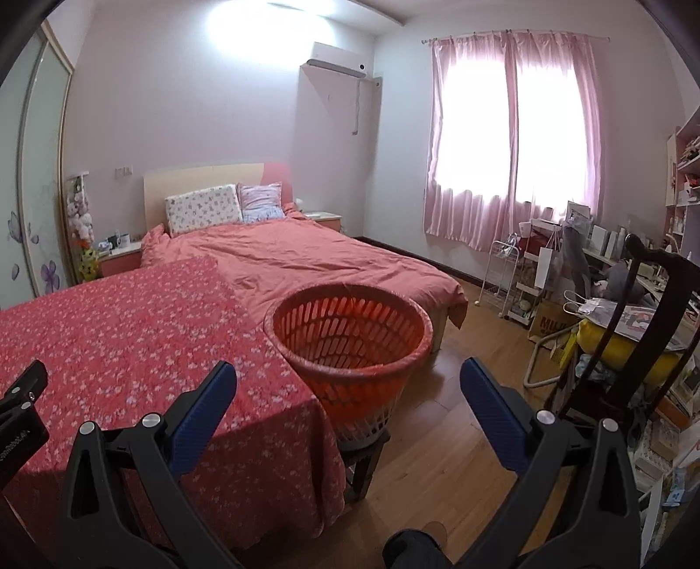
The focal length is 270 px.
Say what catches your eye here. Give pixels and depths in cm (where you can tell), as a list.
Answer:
- cloth (131, 342): 29.6 cm
- dark stool (365, 460)
- bed (315, 258): 145.3 cm
- basket (350, 337): 58.3 cm
- cluttered desk (600, 257)
- wooden floor (438, 447): 87.1 cm

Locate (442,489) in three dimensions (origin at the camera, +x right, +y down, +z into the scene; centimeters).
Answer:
(31.7, 70.5, 69.7)

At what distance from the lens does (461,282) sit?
8.089 ft

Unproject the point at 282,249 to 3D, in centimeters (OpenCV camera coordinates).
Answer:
(-41.6, -21.8, 160.1)

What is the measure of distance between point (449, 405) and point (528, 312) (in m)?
1.176

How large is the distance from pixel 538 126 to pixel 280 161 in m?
2.457

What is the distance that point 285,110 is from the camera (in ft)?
7.589

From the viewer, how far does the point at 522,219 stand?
1866 mm

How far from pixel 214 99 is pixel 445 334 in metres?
2.785

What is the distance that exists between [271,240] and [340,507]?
1.677 metres

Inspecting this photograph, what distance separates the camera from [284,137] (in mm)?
2439

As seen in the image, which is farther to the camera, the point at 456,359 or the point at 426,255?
the point at 426,255

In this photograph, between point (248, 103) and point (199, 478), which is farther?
point (248, 103)

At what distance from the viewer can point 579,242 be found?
86.4cm

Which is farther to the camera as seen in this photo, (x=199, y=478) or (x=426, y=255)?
(x=426, y=255)

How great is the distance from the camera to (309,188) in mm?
2844

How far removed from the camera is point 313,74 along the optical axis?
2.311 m

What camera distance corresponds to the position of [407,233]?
2.988 m
